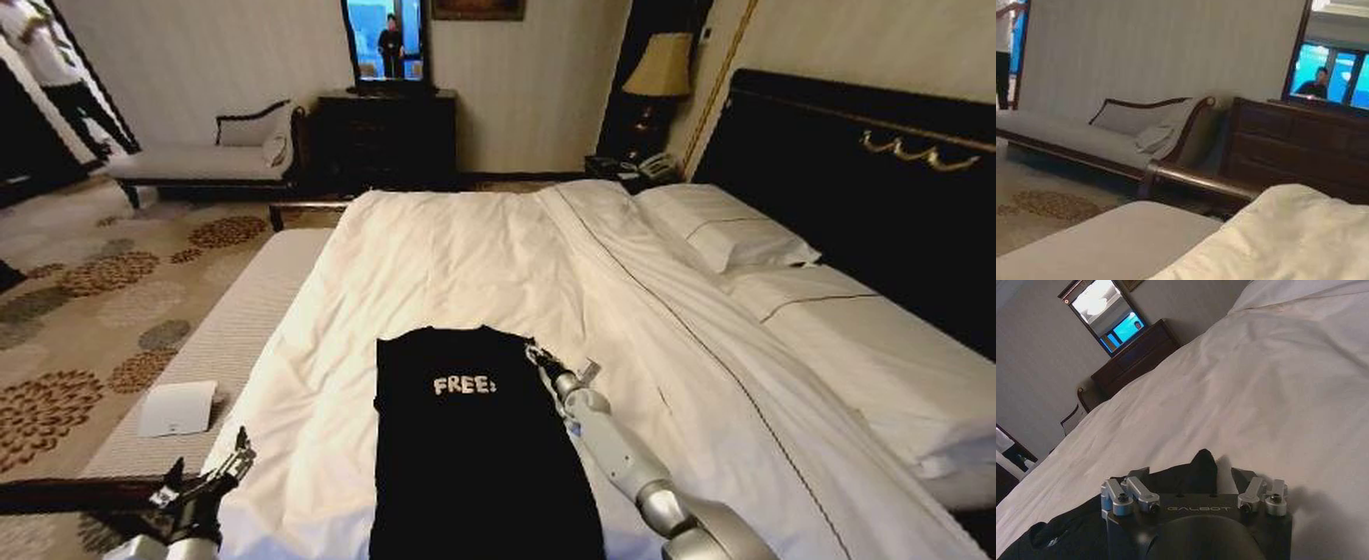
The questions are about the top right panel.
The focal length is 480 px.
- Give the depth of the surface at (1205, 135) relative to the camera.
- Looks like 11.1 ft.
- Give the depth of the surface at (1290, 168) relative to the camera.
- Looks like 10.5 ft.
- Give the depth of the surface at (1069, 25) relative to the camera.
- Looks like 13.9 ft.
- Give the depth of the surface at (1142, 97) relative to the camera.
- Looks like 13.3 ft.
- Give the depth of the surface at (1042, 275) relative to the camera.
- Looks like 3.4 ft.
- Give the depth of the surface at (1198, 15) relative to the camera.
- Looks like 12.7 ft.
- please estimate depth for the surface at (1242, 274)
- About 2.5 ft from the camera.
